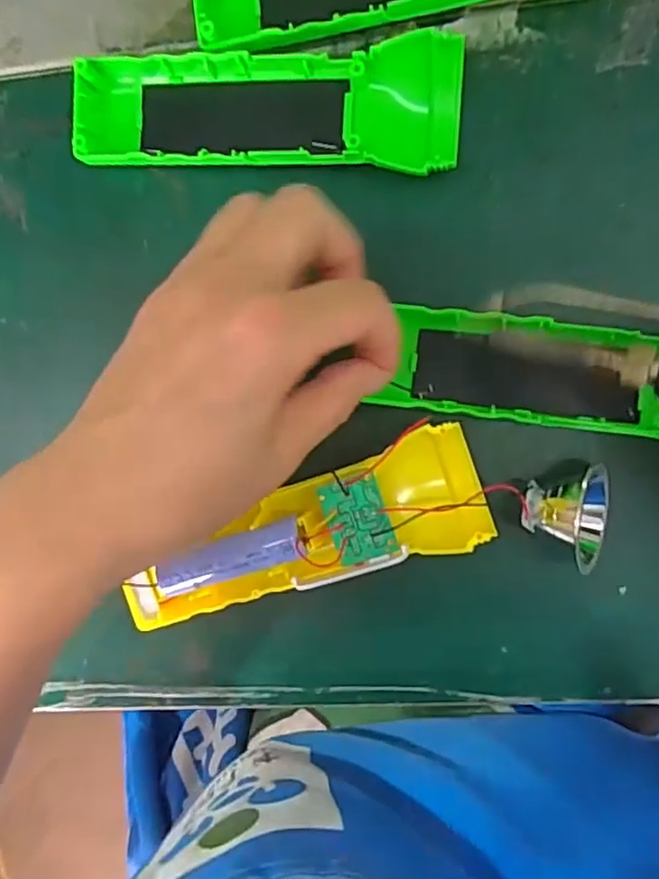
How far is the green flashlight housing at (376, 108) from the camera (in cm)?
26.4
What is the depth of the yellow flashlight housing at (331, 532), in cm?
27.1
